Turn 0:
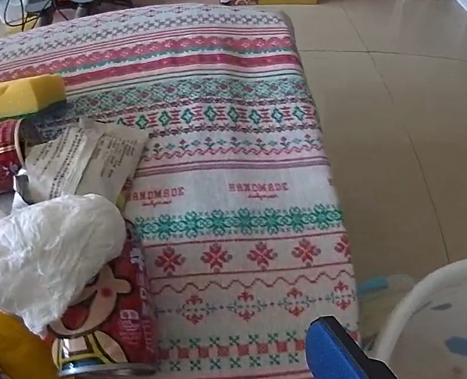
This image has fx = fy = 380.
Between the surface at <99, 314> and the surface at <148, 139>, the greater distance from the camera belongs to the surface at <148, 139>.
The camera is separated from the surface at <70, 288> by 15.1cm.
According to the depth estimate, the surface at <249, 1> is 92.5cm from the camera.
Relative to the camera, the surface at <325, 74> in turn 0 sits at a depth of 78.8cm.
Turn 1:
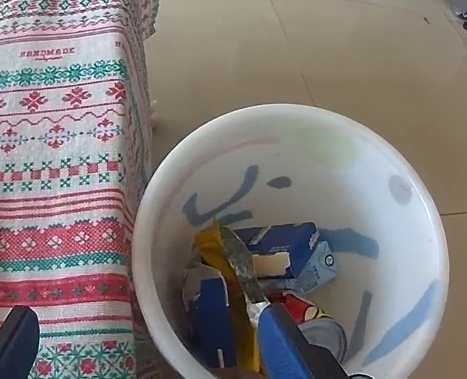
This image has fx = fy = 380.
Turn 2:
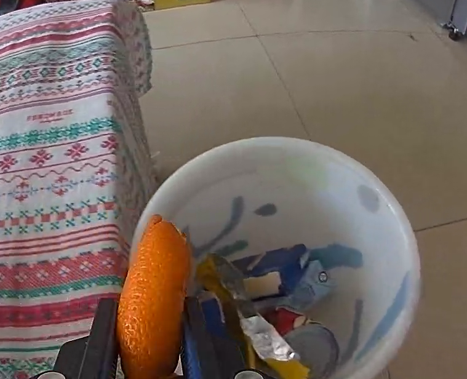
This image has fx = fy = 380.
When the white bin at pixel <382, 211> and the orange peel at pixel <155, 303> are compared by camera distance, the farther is the white bin.
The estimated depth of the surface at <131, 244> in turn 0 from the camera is 19.0cm.
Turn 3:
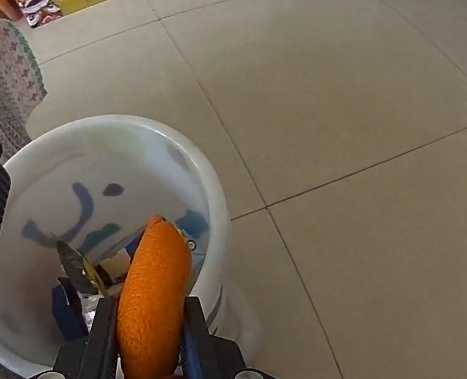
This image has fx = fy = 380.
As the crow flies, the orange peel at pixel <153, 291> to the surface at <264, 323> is 40.8cm.
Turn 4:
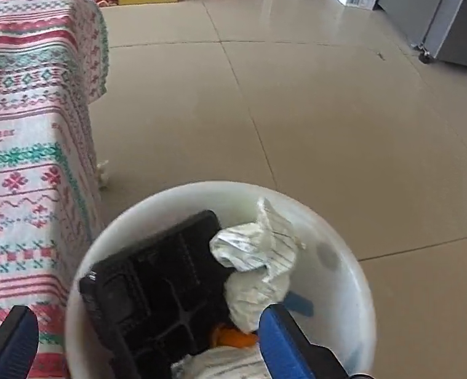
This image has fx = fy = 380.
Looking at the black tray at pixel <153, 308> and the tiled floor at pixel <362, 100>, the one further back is the tiled floor.
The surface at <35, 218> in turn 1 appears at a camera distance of 18.0cm.
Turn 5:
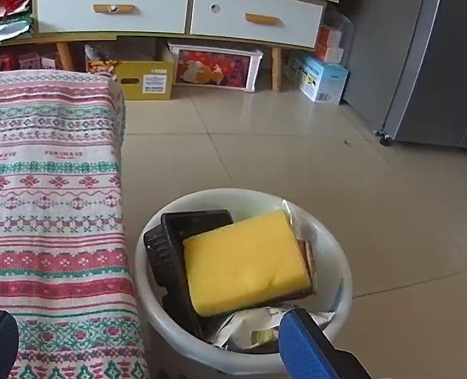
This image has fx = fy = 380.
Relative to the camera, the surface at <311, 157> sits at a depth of 110.4cm.
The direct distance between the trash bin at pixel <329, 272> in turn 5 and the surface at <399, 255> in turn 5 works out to 60.3cm.
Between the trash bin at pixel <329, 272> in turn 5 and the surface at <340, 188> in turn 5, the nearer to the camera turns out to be the trash bin at pixel <329, 272> in turn 5.
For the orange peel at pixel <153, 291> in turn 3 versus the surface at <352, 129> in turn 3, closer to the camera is the orange peel at pixel <153, 291> in turn 3.
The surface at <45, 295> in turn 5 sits 23.1cm from the camera.
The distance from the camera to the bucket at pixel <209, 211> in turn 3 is 21.3cm.
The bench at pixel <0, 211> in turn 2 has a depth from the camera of 22.7cm.
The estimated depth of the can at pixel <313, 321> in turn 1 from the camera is 23.2cm.
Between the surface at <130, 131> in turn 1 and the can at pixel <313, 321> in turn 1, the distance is 16.6cm.
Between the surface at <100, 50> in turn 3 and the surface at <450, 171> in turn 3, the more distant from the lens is the surface at <100, 50> in turn 3.
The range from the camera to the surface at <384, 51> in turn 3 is 78.0cm.
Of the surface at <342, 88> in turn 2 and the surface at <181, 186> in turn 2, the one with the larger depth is the surface at <342, 88> in turn 2.
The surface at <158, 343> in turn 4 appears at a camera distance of 20.9cm.
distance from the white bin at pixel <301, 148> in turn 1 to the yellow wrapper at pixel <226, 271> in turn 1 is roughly 10.2cm
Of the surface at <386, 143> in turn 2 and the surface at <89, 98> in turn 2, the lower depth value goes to the surface at <89, 98> in turn 2.
